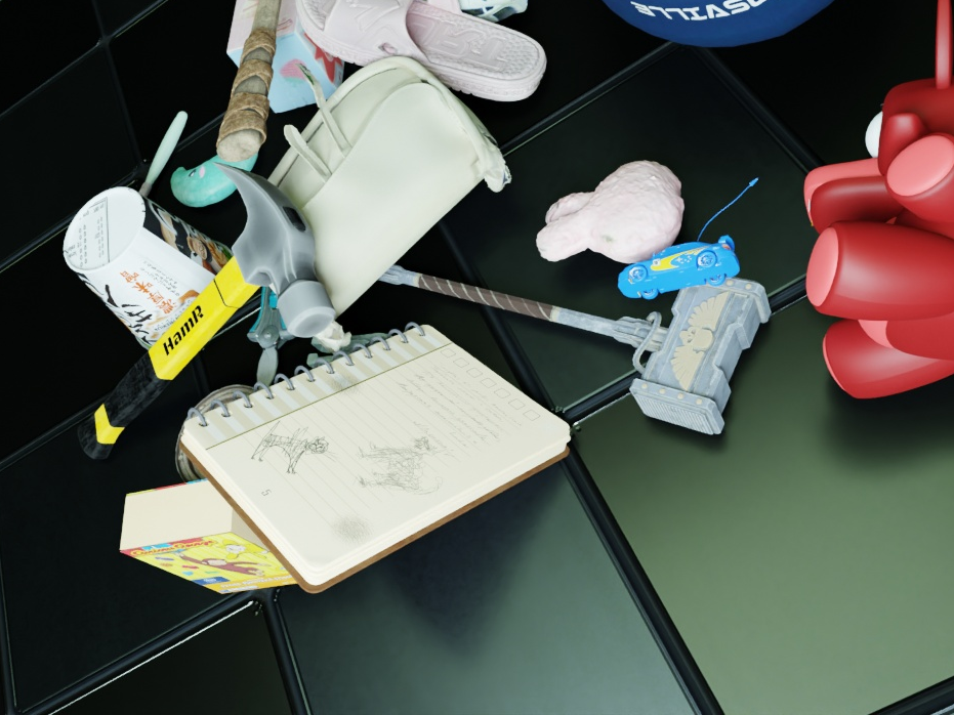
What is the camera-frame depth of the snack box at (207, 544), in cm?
67.5
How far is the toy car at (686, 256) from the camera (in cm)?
61.4
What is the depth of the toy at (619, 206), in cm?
68.4
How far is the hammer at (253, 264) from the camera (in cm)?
77.2
